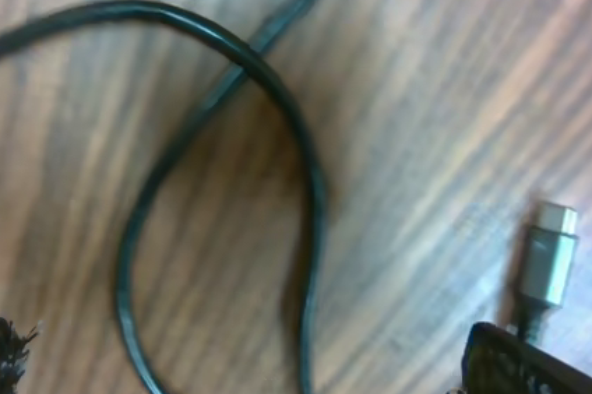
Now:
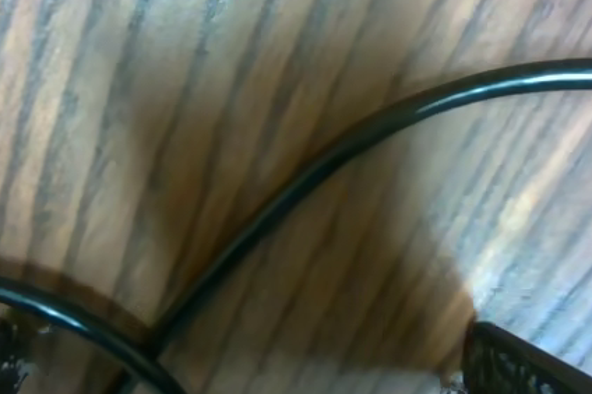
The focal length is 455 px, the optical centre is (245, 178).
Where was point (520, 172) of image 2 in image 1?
out of view
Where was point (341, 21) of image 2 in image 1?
out of view
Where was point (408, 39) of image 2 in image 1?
out of view
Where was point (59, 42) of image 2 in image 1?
out of view
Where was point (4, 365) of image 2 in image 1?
on the gripper
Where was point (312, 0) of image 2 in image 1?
out of view
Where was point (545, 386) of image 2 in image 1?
on the gripper
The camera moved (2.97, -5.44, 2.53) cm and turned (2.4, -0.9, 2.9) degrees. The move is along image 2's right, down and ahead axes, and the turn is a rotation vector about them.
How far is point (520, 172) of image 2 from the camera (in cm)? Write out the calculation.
In image 1: out of view, so can't triangulate
Depth ~ 8.9 cm
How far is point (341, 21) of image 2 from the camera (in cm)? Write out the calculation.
In image 1: out of view, so can't triangulate
Depth ~ 8.3 cm
